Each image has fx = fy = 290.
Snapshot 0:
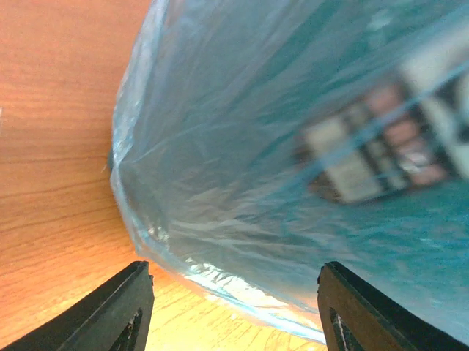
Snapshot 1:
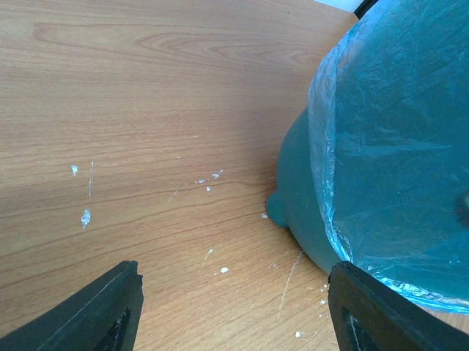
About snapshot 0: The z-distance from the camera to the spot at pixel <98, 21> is 23.4 cm.
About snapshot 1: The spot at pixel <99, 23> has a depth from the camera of 28.8 cm.
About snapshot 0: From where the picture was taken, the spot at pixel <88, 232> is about 17.5 cm away.
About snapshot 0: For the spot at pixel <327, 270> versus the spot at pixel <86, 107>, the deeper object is the spot at pixel <86, 107>.
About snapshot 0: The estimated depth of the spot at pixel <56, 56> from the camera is 19.9 cm.
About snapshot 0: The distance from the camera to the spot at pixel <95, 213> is 18.2 cm.
